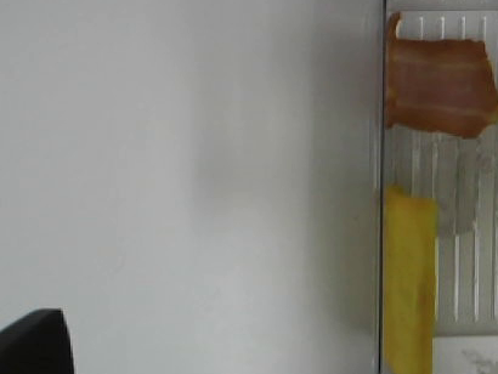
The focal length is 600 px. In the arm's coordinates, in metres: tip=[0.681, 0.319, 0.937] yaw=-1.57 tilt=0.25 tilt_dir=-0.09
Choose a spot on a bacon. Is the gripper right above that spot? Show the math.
Bacon: at (441, 90)
Going straight down, the gripper lands at: (292, 204)
Gap right in the picture ~ 0.079 m
Gap up in the picture ~ 0.063 m
Picture right, in the arm's axes = (cos(yaw), sin(yaw)) = (cos(-1.57), sin(-1.57)) = (0.001, -1.000)
Picture up, in the arm's axes = (-sin(yaw), cos(yaw)) = (1.000, 0.001)
Move = gap right * picture right + gap up * picture up = 0.079 * (0.001, -1.000) + 0.063 * (1.000, 0.001) = (0.063, -0.079) m
Goal = tip + move = (0.681, 0.319) + (0.063, -0.079) = (0.744, 0.240) m
Distance to move = sqrt(0.063**2 + (-0.079)**2) = 0.101 m
Lined up (within 0.02 m)? 0.101 >= 0.02, so no
